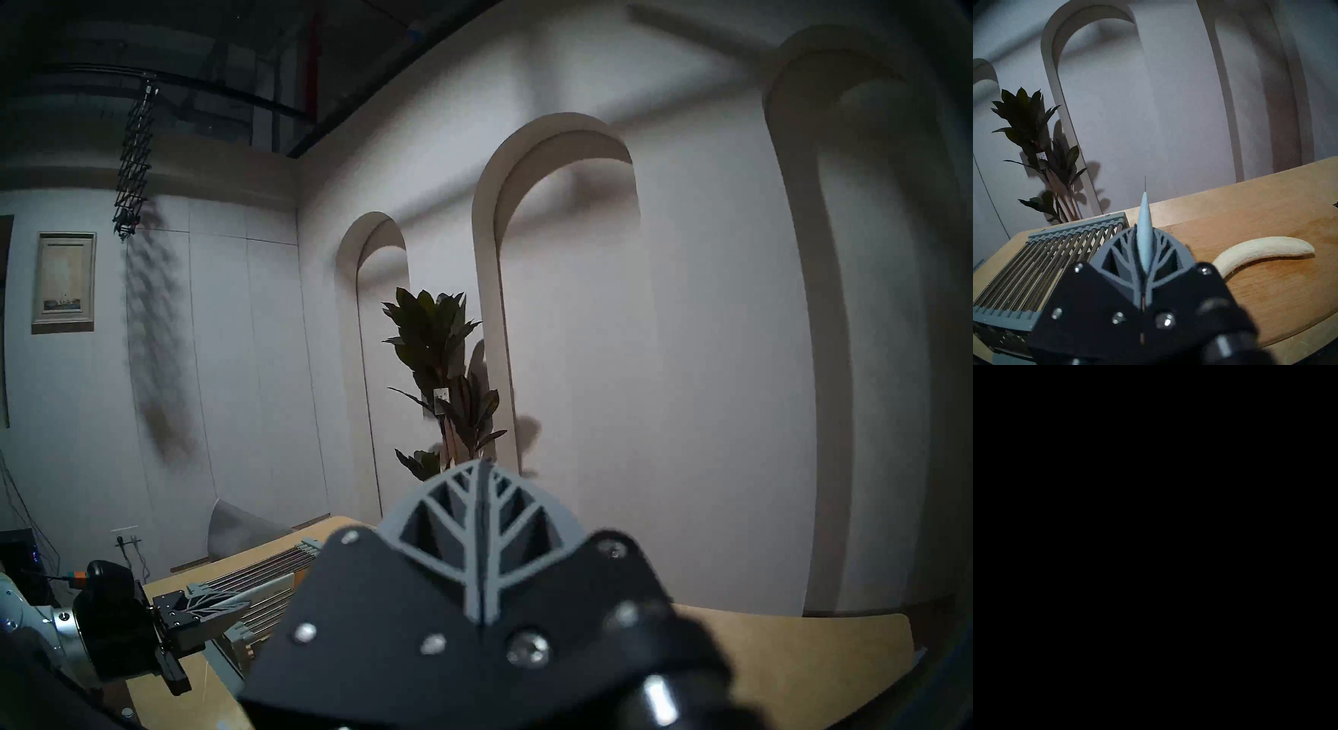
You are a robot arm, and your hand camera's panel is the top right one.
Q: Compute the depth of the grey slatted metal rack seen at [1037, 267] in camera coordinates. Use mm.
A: 249 millimetres
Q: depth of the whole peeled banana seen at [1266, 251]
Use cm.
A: 23.1 centimetres
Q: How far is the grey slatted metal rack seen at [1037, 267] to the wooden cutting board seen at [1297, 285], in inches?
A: 14.2 inches
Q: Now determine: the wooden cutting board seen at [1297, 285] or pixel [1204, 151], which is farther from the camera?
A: pixel [1204, 151]
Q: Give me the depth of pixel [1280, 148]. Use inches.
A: 64.3 inches
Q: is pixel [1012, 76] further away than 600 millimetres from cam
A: yes
